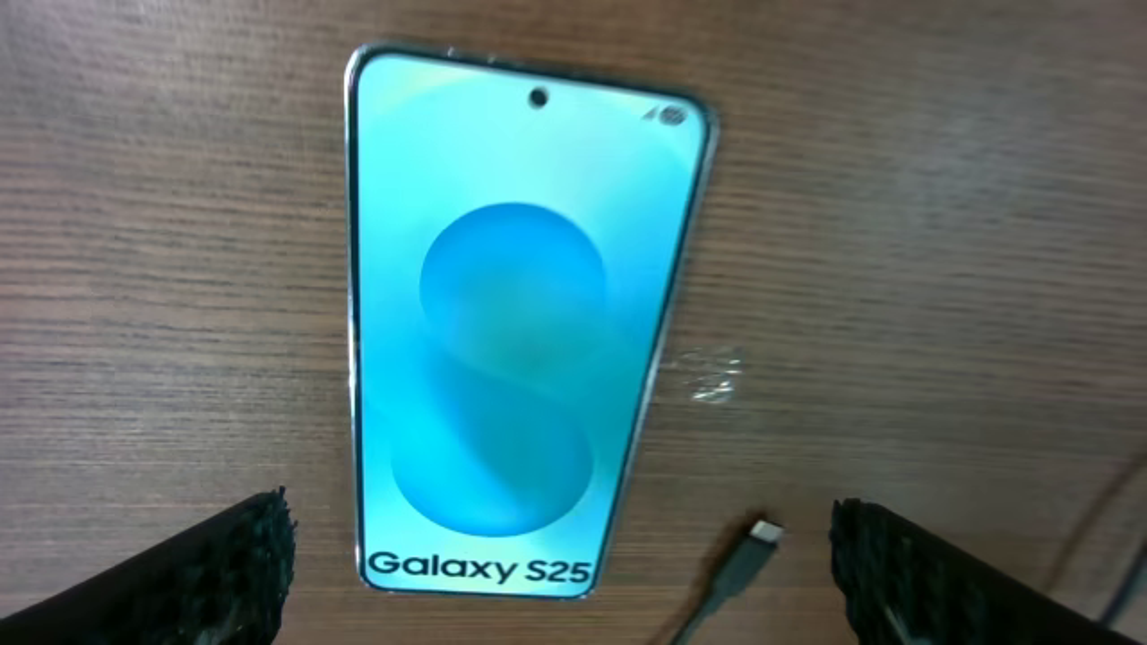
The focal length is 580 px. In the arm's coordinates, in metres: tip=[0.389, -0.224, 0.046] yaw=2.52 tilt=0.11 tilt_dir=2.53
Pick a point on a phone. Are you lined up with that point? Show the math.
Phone: at (527, 169)
Going straight down, the gripper lands at: (549, 377)
Offset right in the picture ≈ -0.004 m
Offset up in the picture ≈ 0.049 m
Picture right, in the arm's axes = (cos(yaw), sin(yaw)) = (cos(2.52), sin(2.52)) = (-0.813, 0.582)
Picture up, in the arm's axes = (-sin(yaw), cos(yaw)) = (-0.582, -0.813)
Move = offset right × picture right + offset up × picture up = -0.004 × (-0.813, 0.582) + 0.049 × (-0.582, -0.813) = (-0.025, -0.042) m
New position = tip + move = (0.389, -0.224) + (-0.025, -0.042) = (0.364, -0.266) m
Distance to move = √((-0.025)² + (-0.042)²) = 0.049 m
Lined up (within 0.02 m)? 0.049 ≥ 0.02, so no
